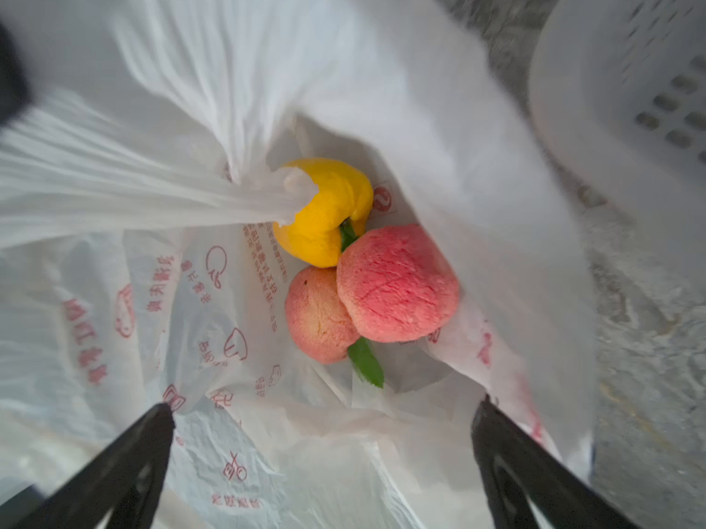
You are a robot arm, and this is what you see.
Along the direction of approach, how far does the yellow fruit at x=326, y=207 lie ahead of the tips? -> 10 cm from the fingertips.
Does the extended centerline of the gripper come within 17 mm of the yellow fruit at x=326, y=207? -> no
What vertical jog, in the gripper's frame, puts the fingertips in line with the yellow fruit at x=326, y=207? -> It's 3 cm up in the gripper's frame.
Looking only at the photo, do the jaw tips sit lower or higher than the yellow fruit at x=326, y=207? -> In the photo, the jaw tips appear lower than the yellow fruit at x=326, y=207.
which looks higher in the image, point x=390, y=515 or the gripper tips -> The gripper tips are higher in the image.
